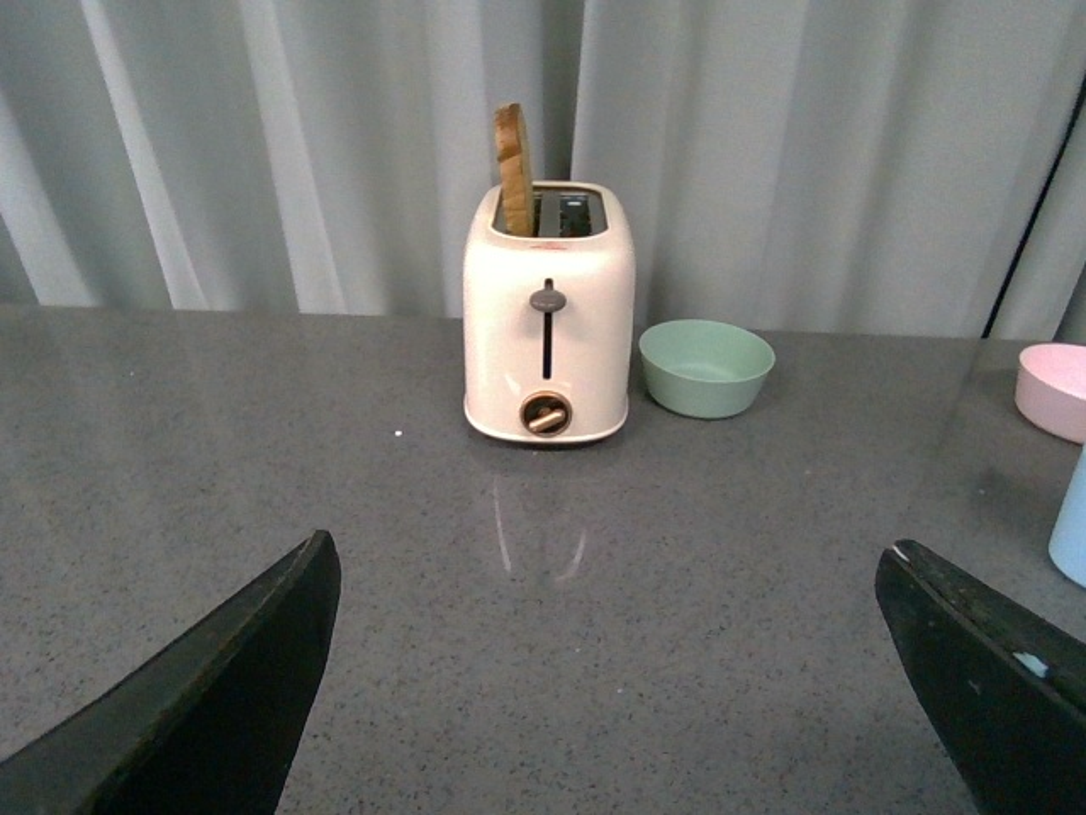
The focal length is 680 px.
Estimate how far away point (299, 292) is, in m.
0.767
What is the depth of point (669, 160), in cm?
66.9
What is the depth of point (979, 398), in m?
0.640
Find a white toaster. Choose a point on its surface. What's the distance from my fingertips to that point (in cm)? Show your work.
Where the fingertips would meet: pixel (601, 559), depth ≈ 10.2 cm
White toaster: pixel (548, 297), depth ≈ 44.7 cm
Ahead = object depth − fingertip depth = 44.7 − 10.2 = 34.5 cm
Right of the fingertips ≈ -0.5 cm
Down from the fingertips ≈ -10.0 cm
Total distance = √(ahead² + right² + down²) = √(34.5² + (-0.5)² + (-10.0)²) = 35.9 cm
